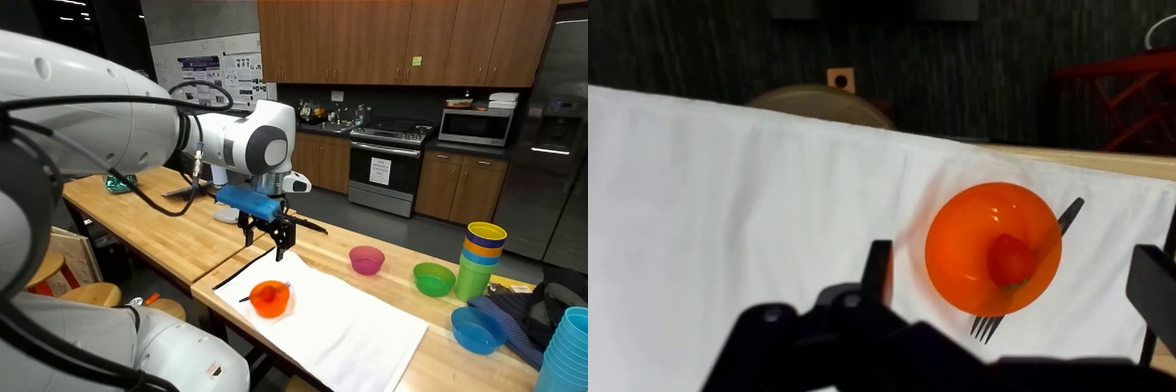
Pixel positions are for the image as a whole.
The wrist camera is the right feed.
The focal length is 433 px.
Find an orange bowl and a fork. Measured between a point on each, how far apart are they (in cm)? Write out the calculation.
Orange bowl: pixel (969, 248), depth ≈ 39.7 cm
Fork: pixel (1071, 215), depth ≈ 41.7 cm
Difference across the image ≈ 10.5 cm
Depth difference = 41.7 - 39.7 = 2.0 cm
Distance = sqrt(difference across the image^2 + depth difference^2) = sqrt(10.5^2 + 2.0^2) = 10.7 cm
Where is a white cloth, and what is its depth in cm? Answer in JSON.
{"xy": [792, 236], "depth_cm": 39.4}
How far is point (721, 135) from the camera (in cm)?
37.3
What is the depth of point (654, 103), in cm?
36.5
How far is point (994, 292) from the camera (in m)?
0.393
